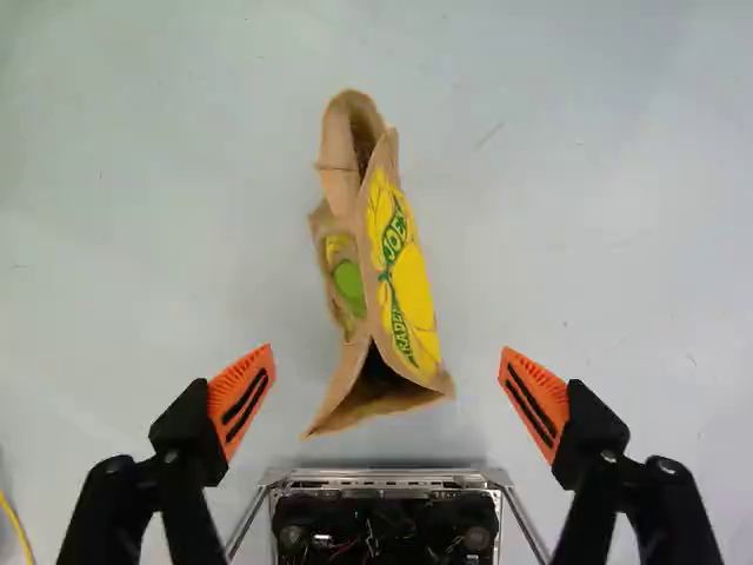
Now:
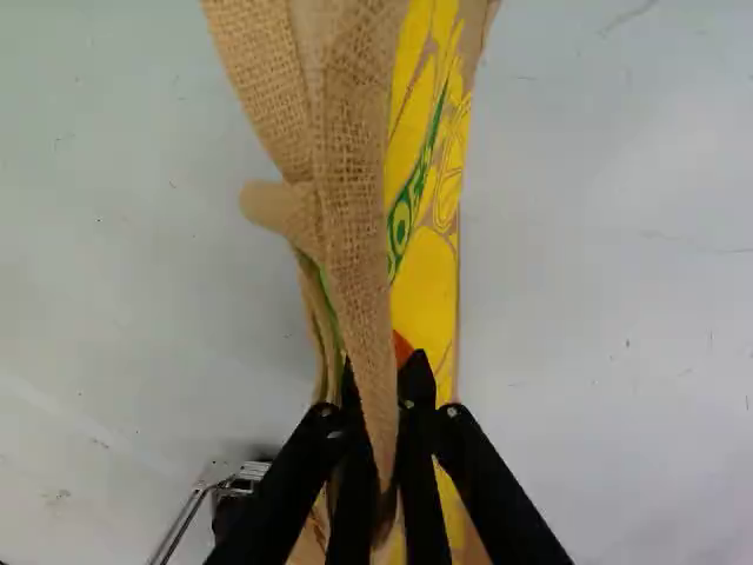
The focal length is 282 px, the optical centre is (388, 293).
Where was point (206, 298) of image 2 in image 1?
[264, 336]
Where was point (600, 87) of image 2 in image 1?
[484, 173]
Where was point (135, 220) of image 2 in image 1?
[221, 290]
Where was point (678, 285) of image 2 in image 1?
[582, 276]
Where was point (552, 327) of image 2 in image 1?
[505, 320]
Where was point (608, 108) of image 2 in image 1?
[492, 182]
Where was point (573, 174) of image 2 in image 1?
[484, 220]
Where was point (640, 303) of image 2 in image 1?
[561, 292]
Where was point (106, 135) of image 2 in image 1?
[207, 242]
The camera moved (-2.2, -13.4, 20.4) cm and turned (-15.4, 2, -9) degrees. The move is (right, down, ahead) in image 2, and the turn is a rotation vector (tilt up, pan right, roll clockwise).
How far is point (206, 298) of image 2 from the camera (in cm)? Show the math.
In image 1: (264, 336)
Lens distortion: small
With the camera's turn undone = (264, 336) rotated by (15.4, -2, 9) degrees = (252, 239)
Shift in y = 239 − 298 = -59 px
Pixels from centre = 239 − 293 = -54 px
Depth = (focal length × move down − pixels from centre × move ahead) / shift = (282 × (-13.4) − (-54) × 20.4) / (-59) = (-3778.8 − (-1101.6)) / (-59) = -2677.2 / (-59) = 45.4 cm
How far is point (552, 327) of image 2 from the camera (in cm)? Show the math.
In image 1: (505, 320)
Lens distortion: small
With the camera's turn undone = (505, 320) rotated by (15.4, -2, 9) degrees = (494, 261)
Shift in y = 261 − 327 = -66 px
Pixels from centre = 261 − 293 = -32 px
Depth = (focal length × move down − pixels from centre × move ahead) / shift = (282 × (-13.4) − (-32) × 20.4) / (-66) = (-3778.8 − (-652.8)) / (-66) = -3126 / (-66) = 47.4 cm
